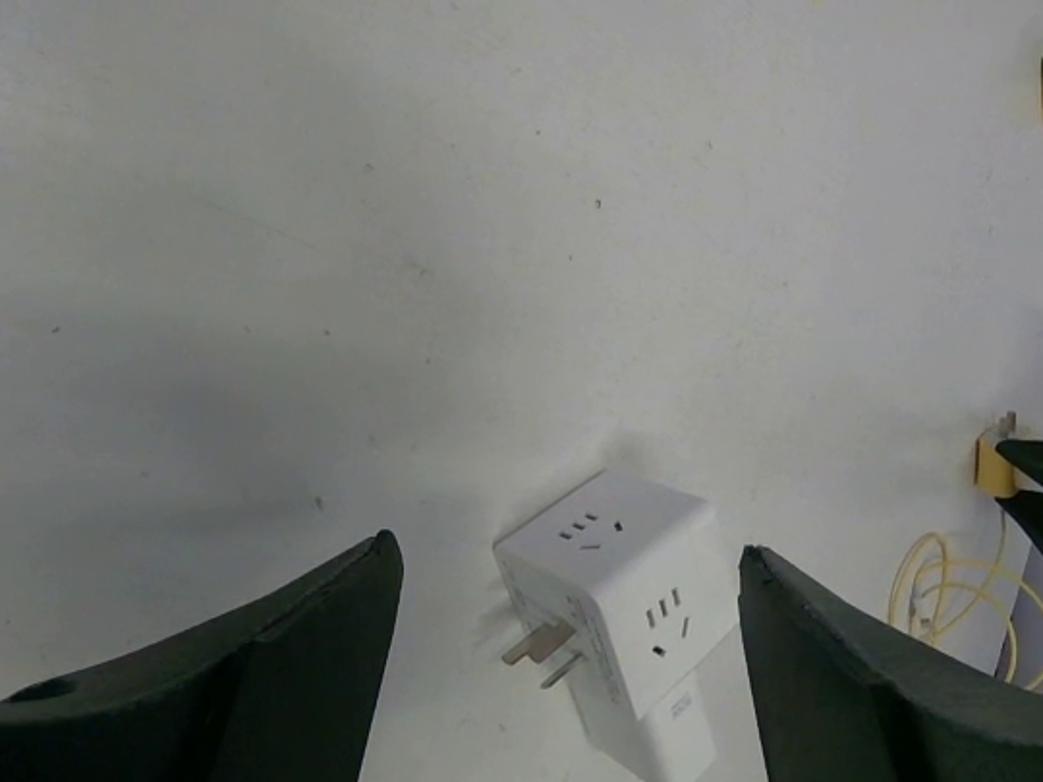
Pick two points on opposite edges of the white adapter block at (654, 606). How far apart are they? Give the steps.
Real size ≈ 8.0 cm
Edge pixels: (570, 685), (722, 544)
Size in pixels = √((722 - 570)² + (685 - 544)²) = 207 px
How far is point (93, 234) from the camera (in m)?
0.176
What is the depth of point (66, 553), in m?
0.187
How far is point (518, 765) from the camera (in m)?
0.311
